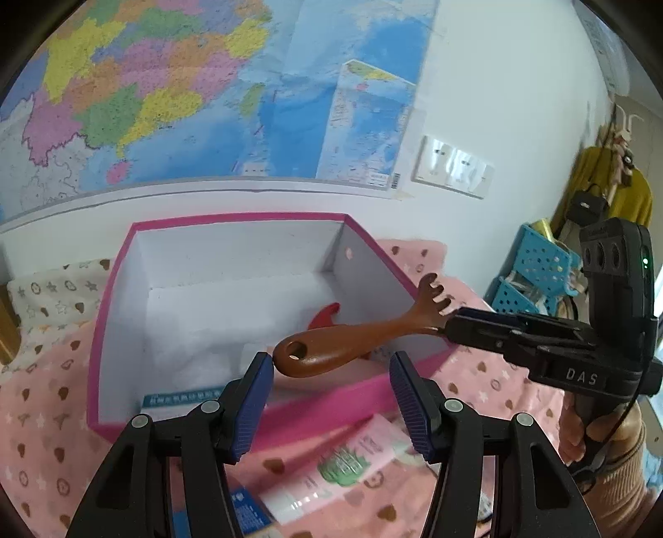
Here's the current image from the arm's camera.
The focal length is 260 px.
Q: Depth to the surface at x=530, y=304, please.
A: 67.9 centimetres
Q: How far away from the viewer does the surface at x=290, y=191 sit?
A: 33.5 centimetres
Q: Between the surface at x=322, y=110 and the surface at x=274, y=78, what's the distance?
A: 7.9 centimetres
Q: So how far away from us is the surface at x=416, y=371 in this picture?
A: 9.7 centimetres
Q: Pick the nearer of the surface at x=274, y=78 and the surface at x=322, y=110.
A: the surface at x=274, y=78
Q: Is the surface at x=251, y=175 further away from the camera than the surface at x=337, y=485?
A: yep
